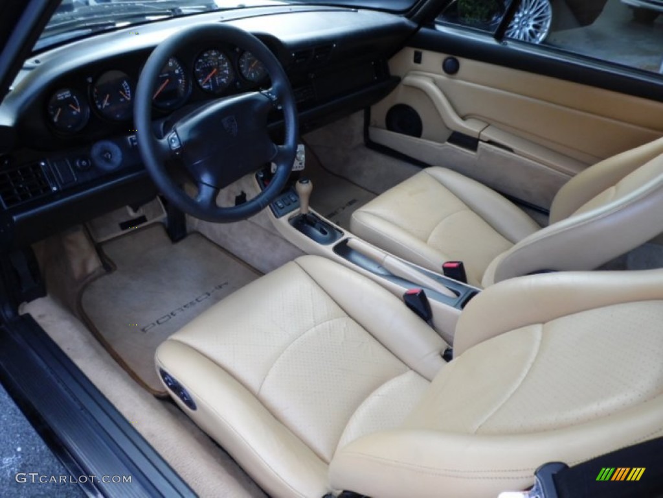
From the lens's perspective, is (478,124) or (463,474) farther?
(478,124)

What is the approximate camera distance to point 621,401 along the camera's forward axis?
0.66m

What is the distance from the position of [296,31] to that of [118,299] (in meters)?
1.12

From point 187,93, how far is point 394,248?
771mm

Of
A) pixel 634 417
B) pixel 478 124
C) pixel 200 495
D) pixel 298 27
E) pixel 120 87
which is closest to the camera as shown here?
pixel 634 417

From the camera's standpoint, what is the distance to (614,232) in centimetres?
115

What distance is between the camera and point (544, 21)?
2.06 m

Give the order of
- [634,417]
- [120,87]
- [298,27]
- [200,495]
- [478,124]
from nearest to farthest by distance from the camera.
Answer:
[634,417]
[200,495]
[120,87]
[298,27]
[478,124]

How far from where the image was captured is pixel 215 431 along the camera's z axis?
112 centimetres

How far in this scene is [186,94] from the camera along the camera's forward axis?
1.46 m

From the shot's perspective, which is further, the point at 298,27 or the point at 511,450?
the point at 298,27

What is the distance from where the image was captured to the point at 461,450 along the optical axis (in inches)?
25.5

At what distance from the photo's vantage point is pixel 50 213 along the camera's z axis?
132 centimetres

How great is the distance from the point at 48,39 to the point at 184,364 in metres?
0.91

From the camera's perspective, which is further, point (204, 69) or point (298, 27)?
point (298, 27)

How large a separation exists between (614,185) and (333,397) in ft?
3.20

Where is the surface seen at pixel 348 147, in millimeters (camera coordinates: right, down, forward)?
(87, -513, 2664)

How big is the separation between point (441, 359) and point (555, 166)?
113 cm

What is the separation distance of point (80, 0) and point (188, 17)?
354 mm

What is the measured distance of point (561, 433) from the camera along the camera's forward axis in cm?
61

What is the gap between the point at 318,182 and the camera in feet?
8.70

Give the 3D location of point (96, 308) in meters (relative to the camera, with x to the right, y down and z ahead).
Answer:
(-0.82, 0.21, 1.83)

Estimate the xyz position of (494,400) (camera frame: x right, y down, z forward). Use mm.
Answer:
(244, 226, 786)
